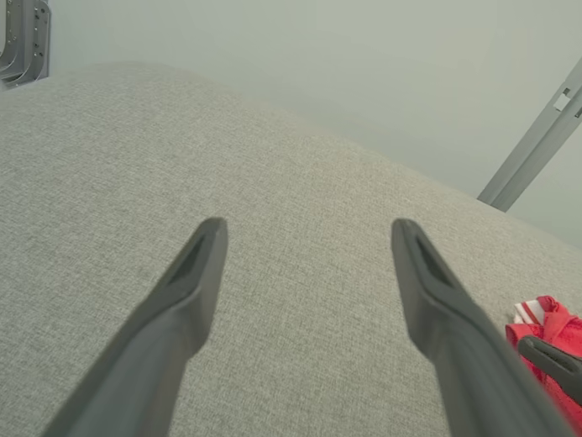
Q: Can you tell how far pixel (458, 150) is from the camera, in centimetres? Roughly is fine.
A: 71
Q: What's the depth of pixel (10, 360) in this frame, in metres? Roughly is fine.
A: 0.18
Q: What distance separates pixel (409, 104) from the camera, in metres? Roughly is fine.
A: 0.68
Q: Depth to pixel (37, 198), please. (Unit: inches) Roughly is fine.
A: 10
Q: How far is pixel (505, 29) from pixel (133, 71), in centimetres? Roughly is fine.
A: 52
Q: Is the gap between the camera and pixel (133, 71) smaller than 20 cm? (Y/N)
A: N
